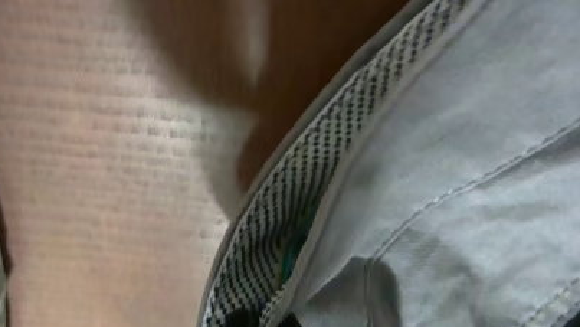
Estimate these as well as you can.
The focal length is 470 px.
What is the distance between the camera and the spot at (19, 77), in cm? Answer in a sentence.
The distance from the camera to the spot at (19, 77) is 9.3 centimetres.
i need the depth for the spot at (356, 316)
In cm, please. Answer in a sentence.
The range from the camera to the spot at (356, 316) is 12.5 centimetres.
Is the spot at (428, 42) nearer the camera than the spot at (462, 306), or is it the reverse? Answer in a sentence.
For the spot at (428, 42) versus the spot at (462, 306), closer to the camera is the spot at (428, 42).
